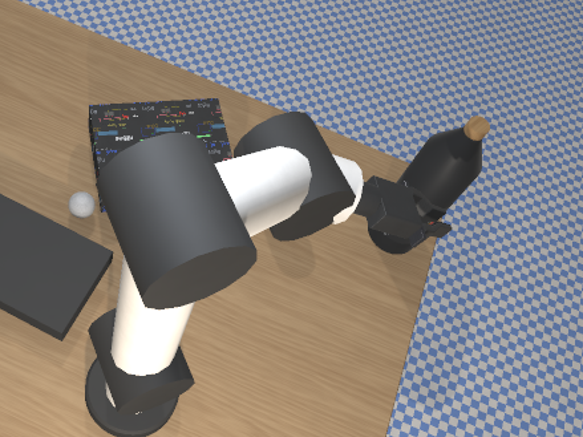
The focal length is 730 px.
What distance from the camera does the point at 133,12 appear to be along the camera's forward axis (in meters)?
2.618

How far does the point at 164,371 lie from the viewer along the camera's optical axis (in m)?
0.852

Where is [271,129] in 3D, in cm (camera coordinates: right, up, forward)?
(-2.3, 9.9, 81.7)

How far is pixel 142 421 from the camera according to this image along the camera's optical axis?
0.991 meters

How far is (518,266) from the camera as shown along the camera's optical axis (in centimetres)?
250.4

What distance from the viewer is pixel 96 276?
3.521 feet

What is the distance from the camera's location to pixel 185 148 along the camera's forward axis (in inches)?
23.23

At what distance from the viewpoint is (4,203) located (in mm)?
1090

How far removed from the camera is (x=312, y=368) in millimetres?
1135

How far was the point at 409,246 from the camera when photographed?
1258 mm

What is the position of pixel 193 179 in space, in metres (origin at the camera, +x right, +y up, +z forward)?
(-0.077, 0.030, 0.574)

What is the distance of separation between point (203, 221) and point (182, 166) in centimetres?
5.1

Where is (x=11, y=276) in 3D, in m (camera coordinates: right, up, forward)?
(-0.411, -0.086, 1.037)
